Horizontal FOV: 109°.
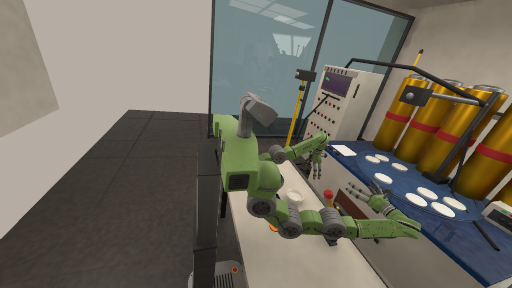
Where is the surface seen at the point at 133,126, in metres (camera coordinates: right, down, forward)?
(-2.676, -0.382, 4.025)

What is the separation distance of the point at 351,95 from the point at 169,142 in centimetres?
332.5

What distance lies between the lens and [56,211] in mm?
1995

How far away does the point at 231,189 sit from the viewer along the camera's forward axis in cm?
57.7

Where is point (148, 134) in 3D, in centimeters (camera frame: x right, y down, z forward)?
(-222.2, -19.6, 380.8)

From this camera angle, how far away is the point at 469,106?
1.90 meters

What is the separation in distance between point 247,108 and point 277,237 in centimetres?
94.7

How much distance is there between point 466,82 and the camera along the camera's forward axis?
3.27 m

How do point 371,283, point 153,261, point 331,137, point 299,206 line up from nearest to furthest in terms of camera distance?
1. point 371,283
2. point 299,206
3. point 153,261
4. point 331,137

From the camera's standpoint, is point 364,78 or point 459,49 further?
point 459,49

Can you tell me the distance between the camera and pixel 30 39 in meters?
3.51

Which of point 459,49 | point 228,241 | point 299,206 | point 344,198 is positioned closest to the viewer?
point 299,206

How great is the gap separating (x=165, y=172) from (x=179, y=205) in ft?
2.47

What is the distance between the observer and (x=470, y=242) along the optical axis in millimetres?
1427

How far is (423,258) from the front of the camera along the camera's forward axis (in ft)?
5.02

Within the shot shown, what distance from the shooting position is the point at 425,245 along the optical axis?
59.75 inches

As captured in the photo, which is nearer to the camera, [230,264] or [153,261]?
[230,264]

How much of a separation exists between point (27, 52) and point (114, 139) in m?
2.30

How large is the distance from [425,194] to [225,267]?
6.722 ft

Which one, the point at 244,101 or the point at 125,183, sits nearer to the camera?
the point at 244,101

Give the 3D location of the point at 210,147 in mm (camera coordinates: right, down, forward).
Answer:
(-215, 17, 872)

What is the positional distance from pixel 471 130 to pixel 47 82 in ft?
23.10

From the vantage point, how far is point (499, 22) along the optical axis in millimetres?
2916
